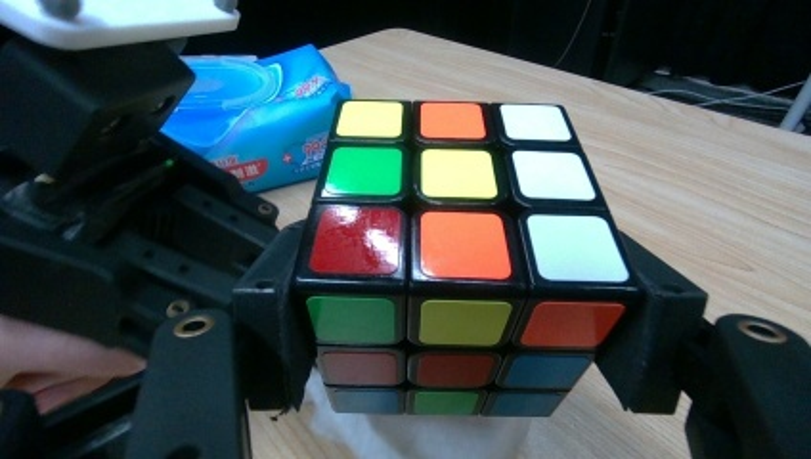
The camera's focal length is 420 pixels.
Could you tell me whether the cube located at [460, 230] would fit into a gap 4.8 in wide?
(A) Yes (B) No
(A)
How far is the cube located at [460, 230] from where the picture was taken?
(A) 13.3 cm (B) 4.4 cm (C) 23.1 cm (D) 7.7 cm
(D)
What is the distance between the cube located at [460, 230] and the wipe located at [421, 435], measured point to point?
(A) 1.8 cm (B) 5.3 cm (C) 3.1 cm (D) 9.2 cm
(D)
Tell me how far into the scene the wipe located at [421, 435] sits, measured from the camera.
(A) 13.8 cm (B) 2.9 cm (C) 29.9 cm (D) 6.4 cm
(A)
